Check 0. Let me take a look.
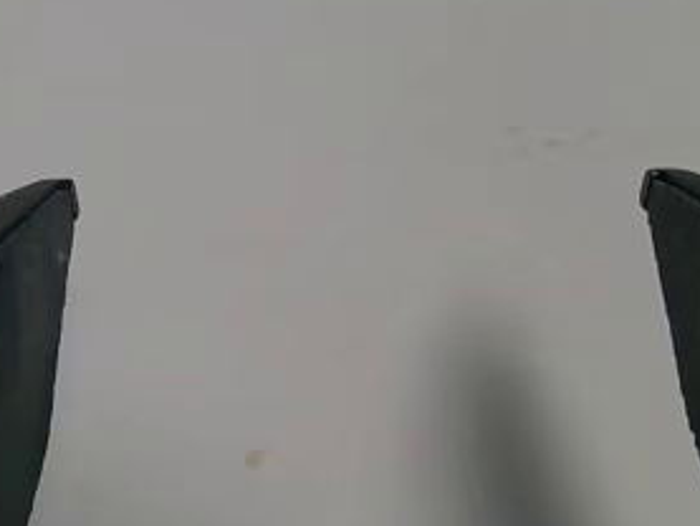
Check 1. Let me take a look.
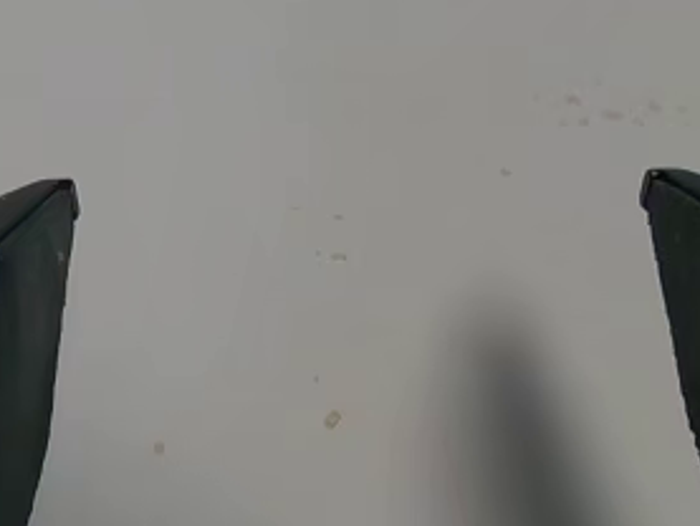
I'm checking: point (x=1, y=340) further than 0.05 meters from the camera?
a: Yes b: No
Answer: a
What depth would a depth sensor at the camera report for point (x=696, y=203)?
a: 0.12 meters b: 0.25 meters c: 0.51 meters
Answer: a
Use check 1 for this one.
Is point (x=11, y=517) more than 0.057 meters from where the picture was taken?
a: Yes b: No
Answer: a
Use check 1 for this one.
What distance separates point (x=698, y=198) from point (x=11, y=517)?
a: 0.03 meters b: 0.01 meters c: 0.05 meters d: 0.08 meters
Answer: d
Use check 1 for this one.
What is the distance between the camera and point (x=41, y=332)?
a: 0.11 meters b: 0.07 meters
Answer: a
